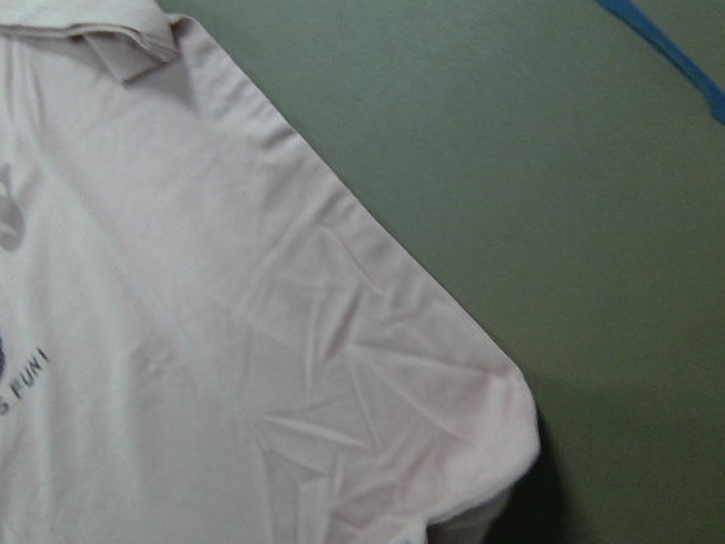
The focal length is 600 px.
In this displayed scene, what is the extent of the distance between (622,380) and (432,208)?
0.358 ft

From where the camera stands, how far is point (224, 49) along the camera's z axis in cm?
31.2

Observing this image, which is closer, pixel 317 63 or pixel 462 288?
pixel 462 288

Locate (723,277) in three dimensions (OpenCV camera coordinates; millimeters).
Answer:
(145, 2, 239)

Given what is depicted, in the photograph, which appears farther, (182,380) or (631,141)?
(182,380)

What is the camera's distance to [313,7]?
30.0 centimetres

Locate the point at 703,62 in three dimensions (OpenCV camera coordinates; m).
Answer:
(0.142, -0.087, 0.246)

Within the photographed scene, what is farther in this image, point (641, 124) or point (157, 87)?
point (157, 87)

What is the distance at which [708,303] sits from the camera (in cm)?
23.9

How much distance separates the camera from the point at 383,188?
0.282 metres

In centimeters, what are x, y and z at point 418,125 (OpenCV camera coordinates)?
(2.6, -6.9, 27.9)

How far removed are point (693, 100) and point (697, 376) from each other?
114 millimetres

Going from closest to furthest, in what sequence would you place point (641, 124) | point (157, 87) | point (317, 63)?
1. point (641, 124)
2. point (317, 63)
3. point (157, 87)

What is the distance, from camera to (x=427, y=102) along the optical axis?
279 mm

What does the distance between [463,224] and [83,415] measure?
0.721 ft

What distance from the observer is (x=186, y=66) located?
0.318 m

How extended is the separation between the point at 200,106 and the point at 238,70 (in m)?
0.027

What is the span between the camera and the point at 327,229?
11.35 inches

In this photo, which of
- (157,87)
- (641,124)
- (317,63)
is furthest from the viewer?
(157,87)

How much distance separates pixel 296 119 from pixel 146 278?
114mm

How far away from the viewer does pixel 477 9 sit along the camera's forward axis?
275mm

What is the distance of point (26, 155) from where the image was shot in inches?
13.54

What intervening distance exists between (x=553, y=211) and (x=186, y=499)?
221 mm
